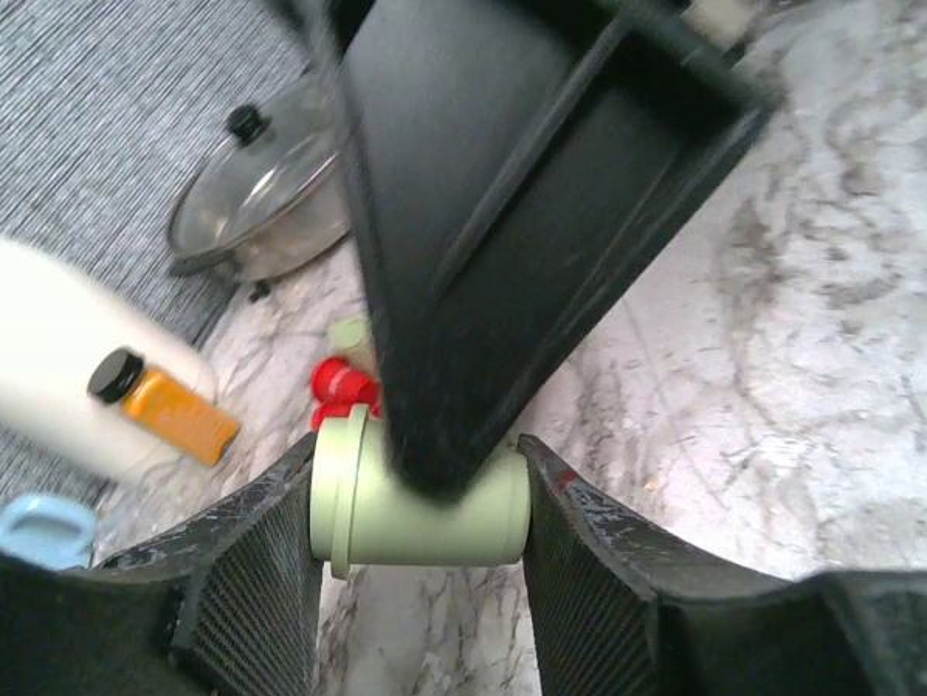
To get the blue mug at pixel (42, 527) centred in the shot as soon as possible, should the camera turn left or right?
Left.
If this image is rotated 90 degrees counterclockwise, would the blue mug end up below or above the gripper?
Below.
